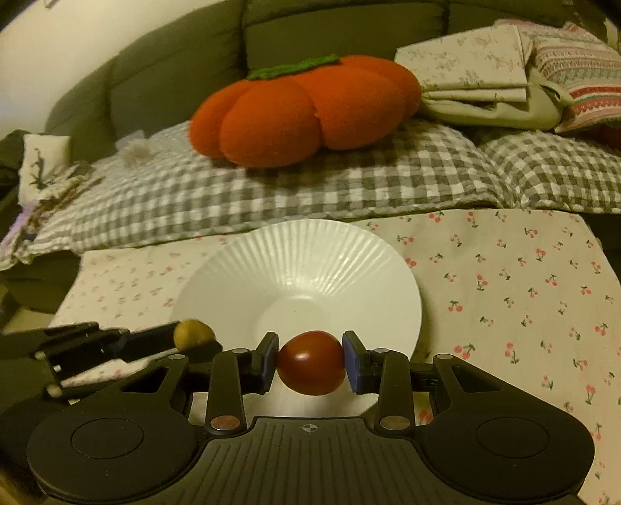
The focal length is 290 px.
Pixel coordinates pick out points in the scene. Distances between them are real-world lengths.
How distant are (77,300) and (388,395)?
0.491 metres

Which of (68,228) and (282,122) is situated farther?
(68,228)

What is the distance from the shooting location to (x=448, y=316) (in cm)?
22.8

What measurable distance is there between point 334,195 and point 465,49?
1.421ft

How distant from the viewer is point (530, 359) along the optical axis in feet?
0.580

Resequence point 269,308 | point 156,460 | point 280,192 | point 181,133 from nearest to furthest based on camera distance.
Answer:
point 156,460
point 269,308
point 280,192
point 181,133

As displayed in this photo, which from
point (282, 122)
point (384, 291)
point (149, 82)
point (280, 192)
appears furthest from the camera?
point (149, 82)

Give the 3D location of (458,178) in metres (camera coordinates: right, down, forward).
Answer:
(0.175, -0.107, 0.303)

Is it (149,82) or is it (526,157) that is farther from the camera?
(149,82)

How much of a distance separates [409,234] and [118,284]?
39.9 cm

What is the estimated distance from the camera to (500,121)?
0.356 metres

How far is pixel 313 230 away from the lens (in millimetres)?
287

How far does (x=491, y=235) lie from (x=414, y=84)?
0.239 metres

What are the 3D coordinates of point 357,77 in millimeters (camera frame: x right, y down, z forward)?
(56, -234, 295)

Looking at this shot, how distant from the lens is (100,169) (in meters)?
0.743

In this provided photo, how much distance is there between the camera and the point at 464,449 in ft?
0.145

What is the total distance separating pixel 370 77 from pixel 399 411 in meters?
0.359

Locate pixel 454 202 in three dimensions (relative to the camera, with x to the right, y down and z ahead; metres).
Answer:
(0.160, -0.074, 0.291)

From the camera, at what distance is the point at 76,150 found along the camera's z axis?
2.666 ft

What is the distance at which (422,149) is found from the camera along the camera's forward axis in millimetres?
345

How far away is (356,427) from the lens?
0.056m

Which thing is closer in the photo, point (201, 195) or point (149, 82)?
point (201, 195)

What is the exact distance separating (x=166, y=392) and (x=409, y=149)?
38.1cm
